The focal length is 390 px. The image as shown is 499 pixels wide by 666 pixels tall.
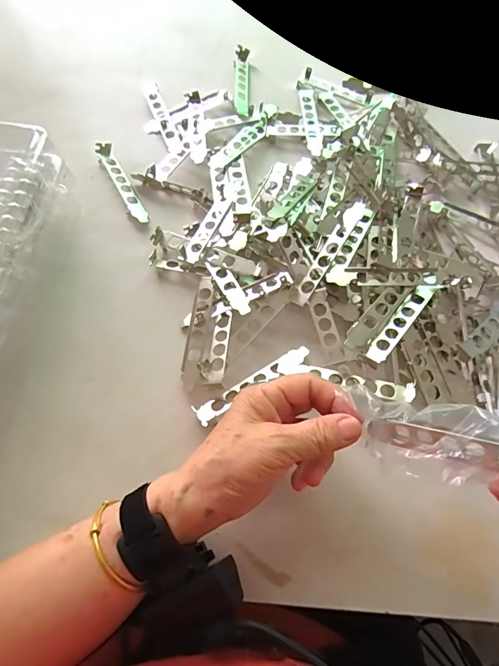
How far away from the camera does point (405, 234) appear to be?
0.393 m

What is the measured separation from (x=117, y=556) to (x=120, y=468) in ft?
0.327

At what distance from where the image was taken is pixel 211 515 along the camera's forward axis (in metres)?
0.259

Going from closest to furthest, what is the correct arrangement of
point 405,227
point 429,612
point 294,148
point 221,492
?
1. point 221,492
2. point 429,612
3. point 405,227
4. point 294,148

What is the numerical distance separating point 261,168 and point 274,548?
40.8cm

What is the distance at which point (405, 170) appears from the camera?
469 millimetres

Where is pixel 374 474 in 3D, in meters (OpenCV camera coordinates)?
(0.107, 0.121, 0.330)

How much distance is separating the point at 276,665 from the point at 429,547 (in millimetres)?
150

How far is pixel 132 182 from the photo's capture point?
1.486 feet

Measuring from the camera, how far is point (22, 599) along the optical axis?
0.247m

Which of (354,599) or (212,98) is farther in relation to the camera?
(212,98)

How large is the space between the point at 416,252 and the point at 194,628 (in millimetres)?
375

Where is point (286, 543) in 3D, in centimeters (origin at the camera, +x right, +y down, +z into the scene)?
(3.0, 17.2, 31.6)

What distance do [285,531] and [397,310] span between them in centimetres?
22.4

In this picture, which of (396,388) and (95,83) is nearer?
(396,388)

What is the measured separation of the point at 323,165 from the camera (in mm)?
439

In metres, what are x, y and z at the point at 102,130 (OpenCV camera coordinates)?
(-0.185, -0.255, 0.487)

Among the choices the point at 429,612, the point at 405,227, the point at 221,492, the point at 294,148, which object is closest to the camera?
the point at 221,492

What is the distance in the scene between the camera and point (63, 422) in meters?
0.361

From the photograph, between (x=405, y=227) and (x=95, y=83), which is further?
(x=95, y=83)

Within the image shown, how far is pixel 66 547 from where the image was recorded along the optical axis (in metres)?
0.262

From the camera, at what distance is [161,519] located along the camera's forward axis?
0.855 ft

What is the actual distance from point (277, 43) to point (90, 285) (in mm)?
447
